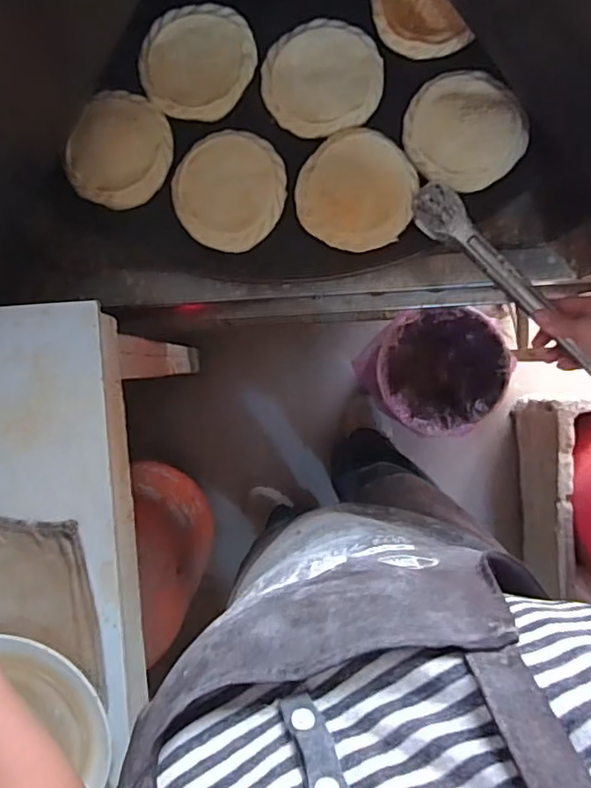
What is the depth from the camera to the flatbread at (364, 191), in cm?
67.7
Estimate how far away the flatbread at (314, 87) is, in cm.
68.5
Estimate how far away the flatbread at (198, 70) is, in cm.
69.4
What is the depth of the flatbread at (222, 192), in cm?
69.2
